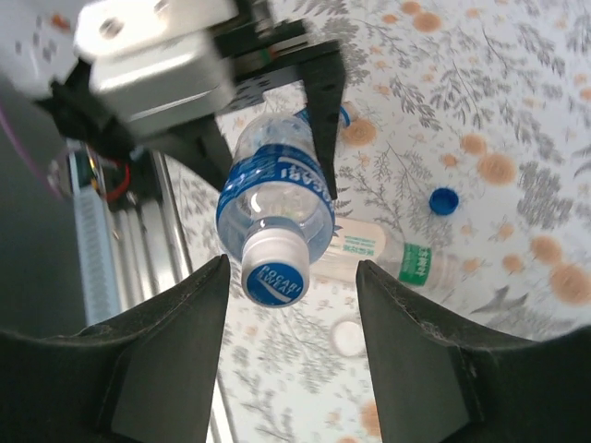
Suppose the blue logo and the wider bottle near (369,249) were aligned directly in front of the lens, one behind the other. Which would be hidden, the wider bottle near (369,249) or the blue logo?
The wider bottle.

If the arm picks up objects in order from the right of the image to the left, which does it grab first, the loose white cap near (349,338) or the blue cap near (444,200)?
The blue cap.

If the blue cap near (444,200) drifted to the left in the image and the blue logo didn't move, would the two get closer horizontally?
Yes.

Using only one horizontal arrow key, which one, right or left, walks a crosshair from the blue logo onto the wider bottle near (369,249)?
Right.

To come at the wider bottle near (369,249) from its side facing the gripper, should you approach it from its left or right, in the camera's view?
Left.

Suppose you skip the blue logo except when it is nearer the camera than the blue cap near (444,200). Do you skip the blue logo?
No.

